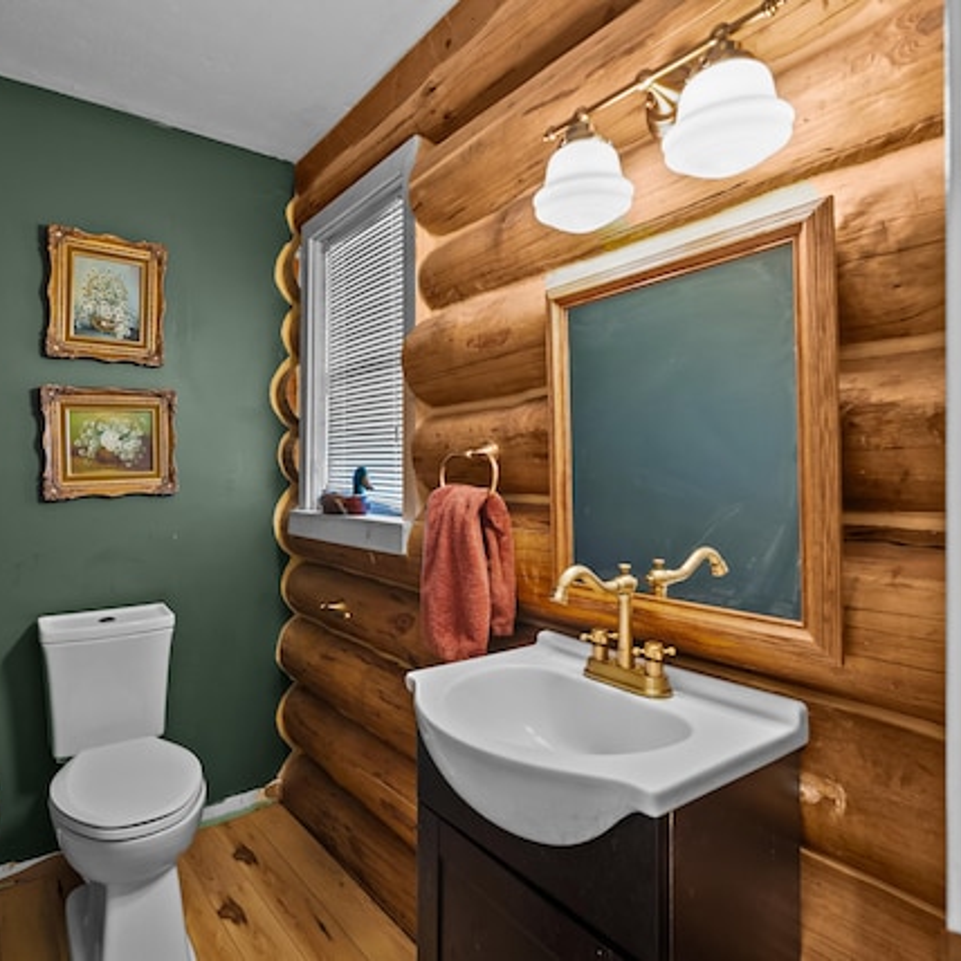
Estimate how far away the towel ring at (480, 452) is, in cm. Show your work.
Edges: (438, 467), (499, 467)
Real size ≈ 16.9 cm
Apparent size = 499 − 438 = 61 px
Focal length ≈ 590 px
Depth = focal length × real size / apparent size = 590 × 16.9 / 61 = 163.5 cm
